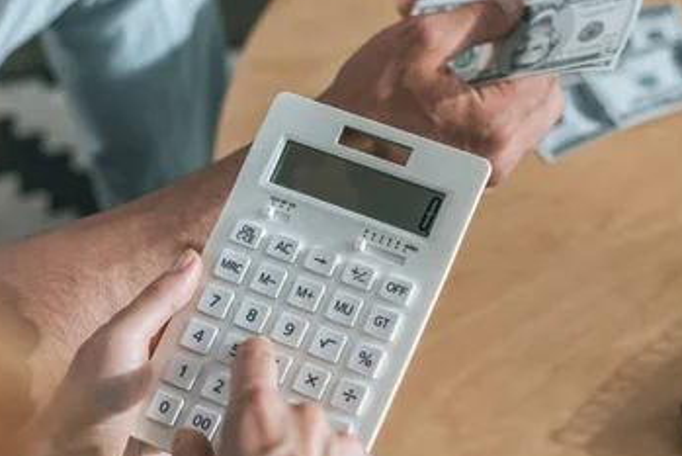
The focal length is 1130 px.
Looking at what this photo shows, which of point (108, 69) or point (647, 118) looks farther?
point (108, 69)

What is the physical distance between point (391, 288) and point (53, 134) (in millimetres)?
956

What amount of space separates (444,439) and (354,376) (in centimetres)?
13

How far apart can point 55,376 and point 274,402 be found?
185mm

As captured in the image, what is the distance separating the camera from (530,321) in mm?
754

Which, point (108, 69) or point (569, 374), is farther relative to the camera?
point (108, 69)

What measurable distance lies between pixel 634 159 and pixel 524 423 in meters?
0.22

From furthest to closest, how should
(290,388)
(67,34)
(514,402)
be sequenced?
(67,34), (514,402), (290,388)

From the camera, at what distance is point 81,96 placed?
1.11m

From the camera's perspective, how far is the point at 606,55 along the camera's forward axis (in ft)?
2.23

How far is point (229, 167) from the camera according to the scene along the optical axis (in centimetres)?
74

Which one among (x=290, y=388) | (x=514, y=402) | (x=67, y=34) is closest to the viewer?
(x=290, y=388)

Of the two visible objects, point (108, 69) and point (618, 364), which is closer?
point (618, 364)

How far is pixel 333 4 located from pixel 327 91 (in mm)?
155

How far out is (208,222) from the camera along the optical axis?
729mm

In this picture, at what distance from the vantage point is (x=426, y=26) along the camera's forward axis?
727 millimetres

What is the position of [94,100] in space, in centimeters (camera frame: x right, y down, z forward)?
(-24, -12, 111)

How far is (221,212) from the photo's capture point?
697mm

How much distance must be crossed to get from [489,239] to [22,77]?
36.7 inches

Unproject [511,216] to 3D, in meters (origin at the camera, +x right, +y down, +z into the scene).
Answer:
(0.12, -0.01, 0.79)

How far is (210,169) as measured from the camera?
74cm

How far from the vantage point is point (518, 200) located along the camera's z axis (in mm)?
801

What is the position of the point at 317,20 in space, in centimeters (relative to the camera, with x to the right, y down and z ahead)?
(-2, -16, 88)
